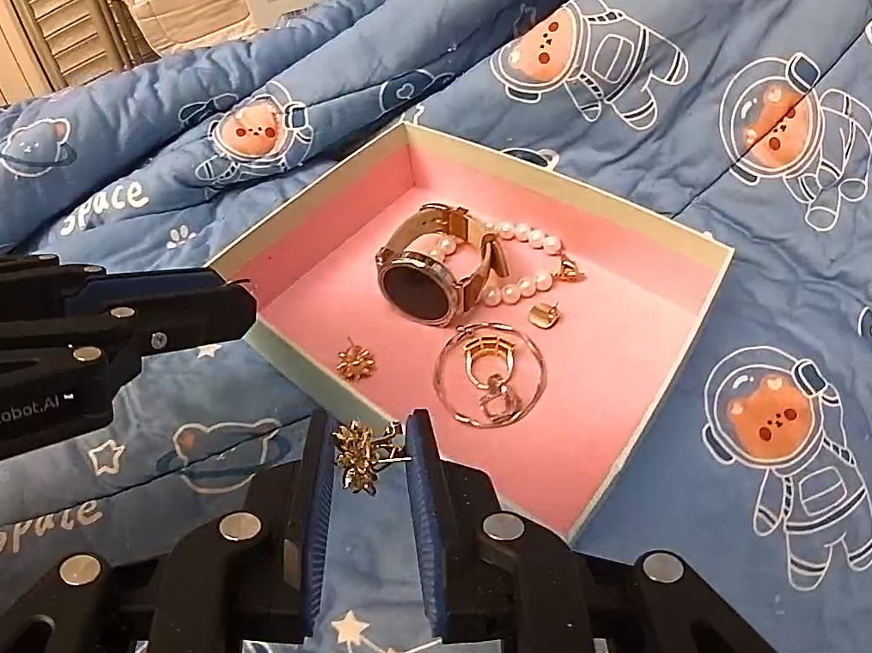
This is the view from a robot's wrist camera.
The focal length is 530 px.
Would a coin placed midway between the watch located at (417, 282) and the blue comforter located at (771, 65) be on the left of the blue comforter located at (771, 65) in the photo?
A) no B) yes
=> B
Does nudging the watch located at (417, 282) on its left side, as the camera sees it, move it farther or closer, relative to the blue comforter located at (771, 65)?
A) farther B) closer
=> B
